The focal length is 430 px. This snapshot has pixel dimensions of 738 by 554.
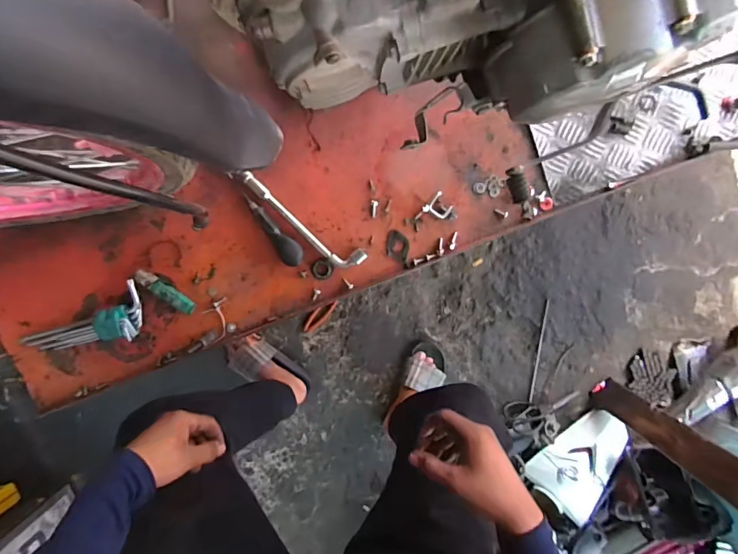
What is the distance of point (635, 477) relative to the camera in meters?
1.003

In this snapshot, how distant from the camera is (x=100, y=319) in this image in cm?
65.7

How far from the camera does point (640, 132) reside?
0.651 m

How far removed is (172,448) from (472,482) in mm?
325

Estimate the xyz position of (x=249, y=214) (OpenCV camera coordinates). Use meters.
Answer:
(-0.184, -0.097, 0.664)

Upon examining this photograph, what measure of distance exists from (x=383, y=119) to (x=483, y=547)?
23.72 inches

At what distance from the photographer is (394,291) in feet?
3.664

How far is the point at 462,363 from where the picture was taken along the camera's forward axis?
1137 mm

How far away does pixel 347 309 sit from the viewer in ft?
3.677

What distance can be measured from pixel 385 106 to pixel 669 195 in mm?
849

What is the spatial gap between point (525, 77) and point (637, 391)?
42.42 inches

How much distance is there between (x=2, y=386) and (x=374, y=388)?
0.960 m

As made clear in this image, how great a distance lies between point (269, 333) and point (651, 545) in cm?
109.5

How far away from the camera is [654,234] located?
1069mm

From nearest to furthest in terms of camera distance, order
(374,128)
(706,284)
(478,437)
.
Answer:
(478,437)
(374,128)
(706,284)

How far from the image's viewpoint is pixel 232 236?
0.675 m

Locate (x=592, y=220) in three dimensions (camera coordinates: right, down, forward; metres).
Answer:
(0.558, -0.142, 1.073)

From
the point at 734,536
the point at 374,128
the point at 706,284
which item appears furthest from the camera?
the point at 706,284

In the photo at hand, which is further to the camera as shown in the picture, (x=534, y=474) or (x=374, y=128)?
(x=534, y=474)

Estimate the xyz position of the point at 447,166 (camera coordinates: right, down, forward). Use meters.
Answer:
(0.120, -0.170, 0.658)

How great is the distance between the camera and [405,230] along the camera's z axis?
674mm

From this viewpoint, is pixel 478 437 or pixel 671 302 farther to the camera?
pixel 671 302

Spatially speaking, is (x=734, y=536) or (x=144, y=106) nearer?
(x=144, y=106)
